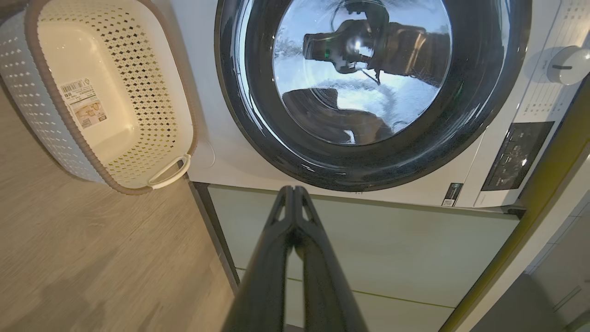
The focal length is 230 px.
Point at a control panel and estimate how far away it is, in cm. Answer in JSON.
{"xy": [516, 157], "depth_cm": 41.1}
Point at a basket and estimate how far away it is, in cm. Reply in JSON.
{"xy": [138, 92], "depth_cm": 47.1}
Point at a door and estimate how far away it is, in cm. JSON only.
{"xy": [484, 106], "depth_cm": 35.2}
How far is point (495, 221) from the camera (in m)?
0.479
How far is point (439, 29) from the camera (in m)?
0.348
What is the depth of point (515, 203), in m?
0.468
